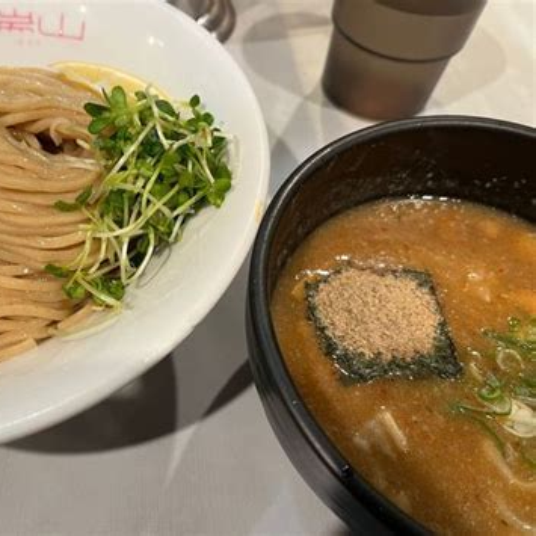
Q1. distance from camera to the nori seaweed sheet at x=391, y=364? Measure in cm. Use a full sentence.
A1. The camera is separated from the nori seaweed sheet at x=391, y=364 by 36.1 centimetres.

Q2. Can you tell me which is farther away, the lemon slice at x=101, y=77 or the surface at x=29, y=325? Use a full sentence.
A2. Of the pair the lemon slice at x=101, y=77 and the surface at x=29, y=325, the one farther out is the lemon slice at x=101, y=77.

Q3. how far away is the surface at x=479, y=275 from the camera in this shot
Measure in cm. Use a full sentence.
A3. The depth of the surface at x=479, y=275 is 39.0 centimetres.

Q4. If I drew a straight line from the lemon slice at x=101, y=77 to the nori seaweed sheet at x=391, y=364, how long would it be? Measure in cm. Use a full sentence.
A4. The Euclidean distance from the lemon slice at x=101, y=77 to the nori seaweed sheet at x=391, y=364 measures 17.0 centimetres.

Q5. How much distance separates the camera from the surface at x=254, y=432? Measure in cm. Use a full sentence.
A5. In camera coordinates, the surface at x=254, y=432 has a depth of 39.1 centimetres.

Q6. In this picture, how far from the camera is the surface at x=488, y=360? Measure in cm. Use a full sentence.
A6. The surface at x=488, y=360 is at a depth of 36.8 centimetres.

